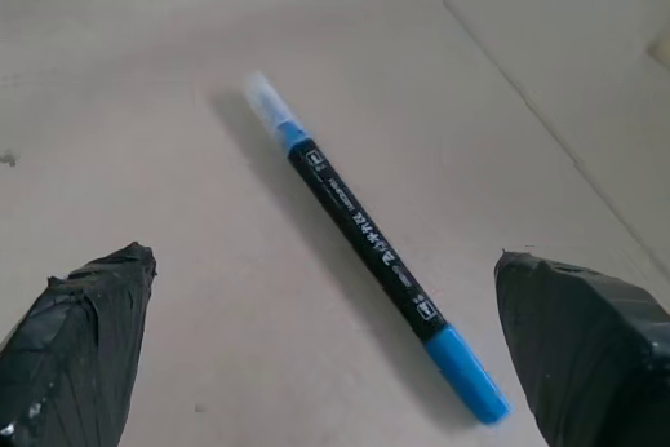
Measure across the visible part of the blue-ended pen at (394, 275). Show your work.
True size ≈ 14.4 cm
Opposite edges: (251, 76), (498, 420)
Size in pixels = √((498 - 251)² + (420 - 76)²) = 423 px
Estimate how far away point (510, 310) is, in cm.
9.6
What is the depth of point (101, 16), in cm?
19.6
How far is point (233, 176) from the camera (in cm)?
17.7
